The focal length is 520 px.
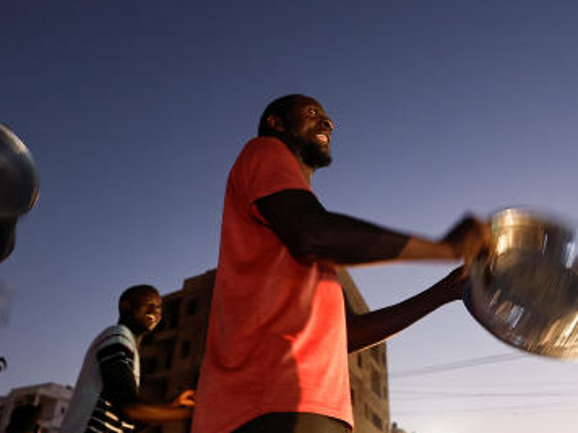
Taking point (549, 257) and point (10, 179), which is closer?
point (549, 257)

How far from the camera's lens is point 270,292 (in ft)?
4.67

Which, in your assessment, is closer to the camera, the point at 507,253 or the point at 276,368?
the point at 276,368

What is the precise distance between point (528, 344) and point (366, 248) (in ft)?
2.42

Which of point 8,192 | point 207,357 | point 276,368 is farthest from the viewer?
point 8,192

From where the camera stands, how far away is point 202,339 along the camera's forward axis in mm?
39693

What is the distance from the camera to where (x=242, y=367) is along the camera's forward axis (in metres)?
1.32

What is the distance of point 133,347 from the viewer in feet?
9.10

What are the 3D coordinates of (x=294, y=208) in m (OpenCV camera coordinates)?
(0.02, -0.02, 1.41)

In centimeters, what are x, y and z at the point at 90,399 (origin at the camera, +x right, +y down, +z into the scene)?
(-101, 94, 260)

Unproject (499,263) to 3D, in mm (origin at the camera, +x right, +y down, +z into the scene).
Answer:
(645, 148, 1560)

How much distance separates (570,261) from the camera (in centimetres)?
162

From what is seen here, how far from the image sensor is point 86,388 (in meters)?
2.65

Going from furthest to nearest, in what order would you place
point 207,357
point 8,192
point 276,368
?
point 8,192 → point 207,357 → point 276,368

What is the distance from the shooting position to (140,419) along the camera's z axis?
2441 mm

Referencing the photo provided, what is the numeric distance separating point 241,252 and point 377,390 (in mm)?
57151

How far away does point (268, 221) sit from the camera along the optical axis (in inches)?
57.7

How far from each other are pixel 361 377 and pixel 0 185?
4718cm

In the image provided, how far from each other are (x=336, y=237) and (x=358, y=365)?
154 ft

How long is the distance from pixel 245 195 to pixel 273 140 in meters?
0.20

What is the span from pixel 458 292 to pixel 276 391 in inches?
40.0

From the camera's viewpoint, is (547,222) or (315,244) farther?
(547,222)

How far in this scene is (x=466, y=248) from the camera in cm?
140
